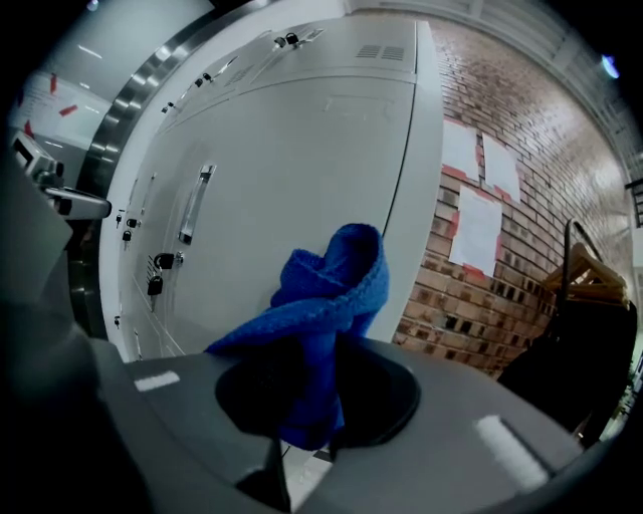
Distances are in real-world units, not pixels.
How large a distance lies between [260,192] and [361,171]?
0.09 m

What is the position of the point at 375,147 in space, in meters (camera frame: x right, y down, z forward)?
(0.044, -0.091, 0.106)

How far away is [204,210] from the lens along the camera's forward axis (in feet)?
0.50

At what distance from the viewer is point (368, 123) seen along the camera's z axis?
10.8cm

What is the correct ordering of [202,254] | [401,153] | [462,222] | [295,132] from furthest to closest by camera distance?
[462,222]
[202,254]
[295,132]
[401,153]

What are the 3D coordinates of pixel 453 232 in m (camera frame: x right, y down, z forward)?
(0.474, -0.088, 0.446)

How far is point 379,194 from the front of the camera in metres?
0.10

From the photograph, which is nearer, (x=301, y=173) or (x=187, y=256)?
(x=301, y=173)

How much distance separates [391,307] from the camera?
9.9cm

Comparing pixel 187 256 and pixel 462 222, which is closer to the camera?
pixel 187 256

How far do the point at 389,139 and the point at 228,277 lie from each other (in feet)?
0.64

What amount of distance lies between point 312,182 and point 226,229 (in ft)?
0.33

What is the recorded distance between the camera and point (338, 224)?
0.365 ft

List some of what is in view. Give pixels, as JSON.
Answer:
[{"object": "blue cloth", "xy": [328, 301]}]

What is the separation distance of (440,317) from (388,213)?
572mm

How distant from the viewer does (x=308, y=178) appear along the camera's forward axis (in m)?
0.12

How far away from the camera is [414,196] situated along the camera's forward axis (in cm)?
9.8

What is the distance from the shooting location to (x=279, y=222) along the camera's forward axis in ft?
0.41
